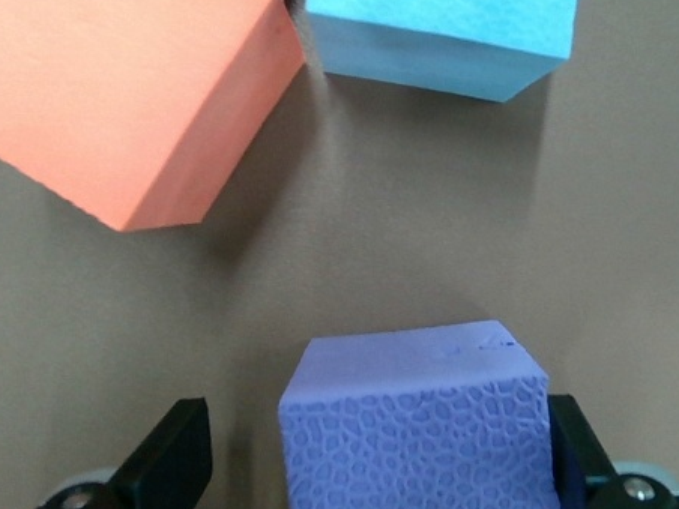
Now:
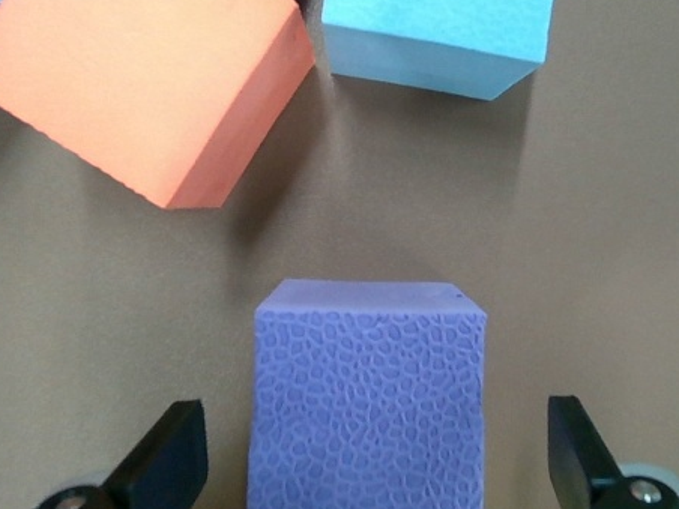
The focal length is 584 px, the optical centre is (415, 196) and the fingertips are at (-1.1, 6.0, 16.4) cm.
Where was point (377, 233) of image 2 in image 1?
[376, 251]
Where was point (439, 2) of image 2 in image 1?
out of view
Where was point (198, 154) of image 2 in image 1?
[161, 168]
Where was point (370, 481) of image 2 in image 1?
out of view
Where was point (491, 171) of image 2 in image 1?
[504, 182]
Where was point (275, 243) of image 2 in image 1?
[261, 263]
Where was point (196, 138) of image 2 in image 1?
[157, 149]
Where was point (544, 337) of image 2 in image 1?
[565, 366]
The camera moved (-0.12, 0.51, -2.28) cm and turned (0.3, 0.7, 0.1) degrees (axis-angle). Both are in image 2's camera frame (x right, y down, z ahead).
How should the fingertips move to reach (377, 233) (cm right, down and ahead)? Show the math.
In image 1: (376, 251)
Lens distortion: small
Without the rotation = (376, 251) rotated by (-0.3, -0.7, -0.1) degrees = (369, 254)
Shift in y = 254 − 233 = 21 px
Pixels from centre = 254 − 196 = 58 px
Depth = (focal length × move down − pixels from centre × move ahead) ÷ shift = (584 × 0.51 − 58 × (-2.28)) ÷ 21 = (297.84 − (-132.24)) ÷ 21 = 430.08 ÷ 21 = 20.5 cm
Right of the camera = (x − centre x) × depth ÷ focal length = (377 − 415) × 20.5 ÷ 584 = -1.3 cm
Down from the camera = (y − centre y) × depth ÷ focal length = (233 − 196) × 20.5 ÷ 584 = 1.3 cm
From the fingertips = (right, down, depth) − fingertips = (-1.3, 1.3, 20.5) − (-1.1, 6.0, 16.4) = (-0.2, -4.7, 4.1) cm
Is that point where the fingertips would close? no
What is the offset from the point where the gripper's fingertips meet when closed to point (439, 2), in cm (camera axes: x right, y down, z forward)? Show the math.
In image 1: out of view, so can't triangulate
Depth ≈ 14.8 cm
Right of the camera = (x − centre x) × depth ÷ focal length = (439 − 415) × 14.8 ÷ 584 = 0.6 cm
Down from the camera = (y − centre y) × depth ÷ focal length = (2 − 196) × 14.8 ÷ 584 = -4.9 cm
From the fingertips = (right, down, depth) − fingertips = (0.6, -4.9, 14.8) − (-1.1, 6.0, 16.4) = (1.7, -10.9, -1.6) cm
Is that point where the fingertips would close? no
